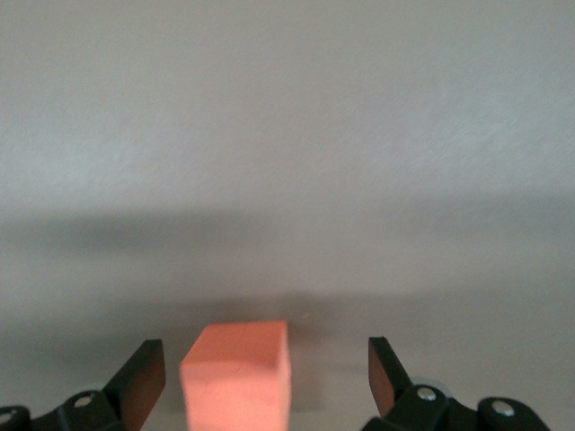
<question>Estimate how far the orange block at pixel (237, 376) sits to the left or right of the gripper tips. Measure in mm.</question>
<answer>left by 19</answer>
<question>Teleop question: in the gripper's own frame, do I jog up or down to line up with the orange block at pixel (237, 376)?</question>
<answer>down</answer>
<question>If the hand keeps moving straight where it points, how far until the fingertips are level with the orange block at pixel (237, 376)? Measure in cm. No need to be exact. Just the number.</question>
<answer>3</answer>
